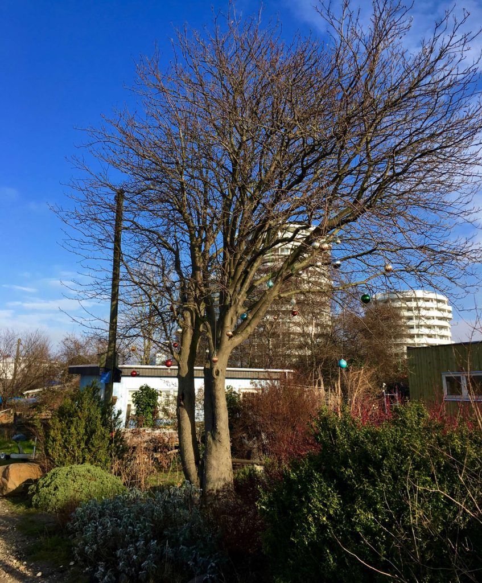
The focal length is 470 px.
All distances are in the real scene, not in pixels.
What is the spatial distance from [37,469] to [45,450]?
71 centimetres

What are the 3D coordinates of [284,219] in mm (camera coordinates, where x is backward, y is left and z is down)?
(-7176, -674, -1107)

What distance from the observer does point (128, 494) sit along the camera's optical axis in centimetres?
635

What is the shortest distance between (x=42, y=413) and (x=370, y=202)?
54.3 ft

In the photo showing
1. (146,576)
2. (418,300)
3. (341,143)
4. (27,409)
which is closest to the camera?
(146,576)

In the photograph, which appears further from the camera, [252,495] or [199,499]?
[199,499]

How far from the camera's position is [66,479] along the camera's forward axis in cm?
739

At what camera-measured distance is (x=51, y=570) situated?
209 inches

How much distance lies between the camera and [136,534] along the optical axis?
16.3ft

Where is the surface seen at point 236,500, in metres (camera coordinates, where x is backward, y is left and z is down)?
(-5.04, 0.05, 2.26)

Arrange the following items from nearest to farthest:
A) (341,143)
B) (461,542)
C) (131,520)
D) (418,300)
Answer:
(461,542), (131,520), (341,143), (418,300)

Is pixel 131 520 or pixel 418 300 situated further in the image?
pixel 418 300

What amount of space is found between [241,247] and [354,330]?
18.3 m

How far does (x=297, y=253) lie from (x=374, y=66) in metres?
2.86

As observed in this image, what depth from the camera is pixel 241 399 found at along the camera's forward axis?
14.3 m

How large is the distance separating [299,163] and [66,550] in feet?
20.5

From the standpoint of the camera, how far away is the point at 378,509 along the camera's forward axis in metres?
2.99

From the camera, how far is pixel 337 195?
618cm

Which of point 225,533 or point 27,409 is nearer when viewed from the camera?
point 225,533

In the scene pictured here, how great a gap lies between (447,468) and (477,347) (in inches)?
488

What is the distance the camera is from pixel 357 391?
24.6ft

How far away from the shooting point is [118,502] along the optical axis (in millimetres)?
5953

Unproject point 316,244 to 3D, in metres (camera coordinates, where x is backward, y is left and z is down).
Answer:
(-8.39, -1.36, -0.84)
